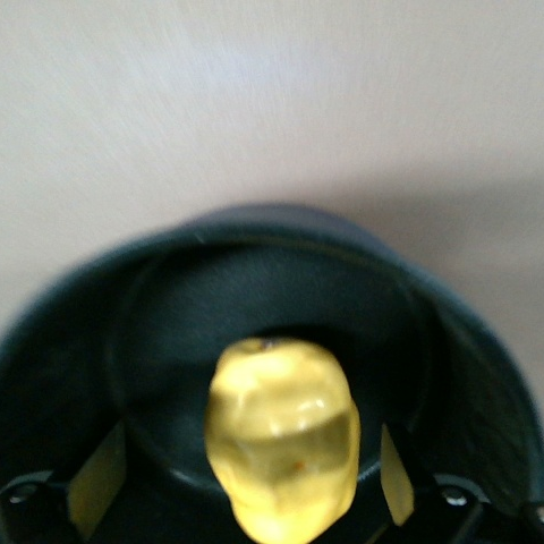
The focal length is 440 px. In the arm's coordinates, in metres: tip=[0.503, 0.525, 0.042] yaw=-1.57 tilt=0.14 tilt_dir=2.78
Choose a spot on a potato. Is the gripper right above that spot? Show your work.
Potato: at (285, 438)
Where the gripper would land: (257, 433)
Gap right in the picture ≈ 0.011 m
Gap up in the picture ≈ 0.002 m
Picture right, in the arm's axes = (cos(yaw), sin(yaw)) = (cos(-1.57), sin(-1.57)) = (0.001, -1.000)
Picture up, in the arm's axes = (-sin(yaw), cos(yaw)) = (1.000, 0.001)
Move = gap right × picture right + gap up × picture up = 0.011 × (0.001, -1.000) + 0.002 × (1.000, 0.001) = (0.002, -0.011) m
Target = tip + move = (0.503, 0.525) + (0.002, -0.011) = (0.505, 0.514) m
Length of the move = √(0.002² + (-0.011)²) = 0.011 m
Lined up (within 0.02 m)? 0.011 < 0.02, so yes
